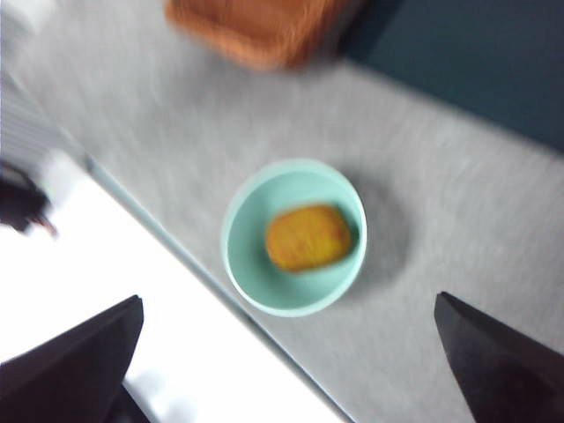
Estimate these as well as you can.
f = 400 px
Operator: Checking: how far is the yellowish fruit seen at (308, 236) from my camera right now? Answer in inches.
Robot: 12.0 in
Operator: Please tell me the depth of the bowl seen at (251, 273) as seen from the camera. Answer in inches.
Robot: 12.9 in
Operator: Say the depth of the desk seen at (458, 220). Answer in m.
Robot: 0.309 m
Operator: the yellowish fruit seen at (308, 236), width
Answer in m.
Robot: 0.069 m
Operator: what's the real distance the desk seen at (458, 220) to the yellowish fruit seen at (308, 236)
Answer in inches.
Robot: 4.6 in
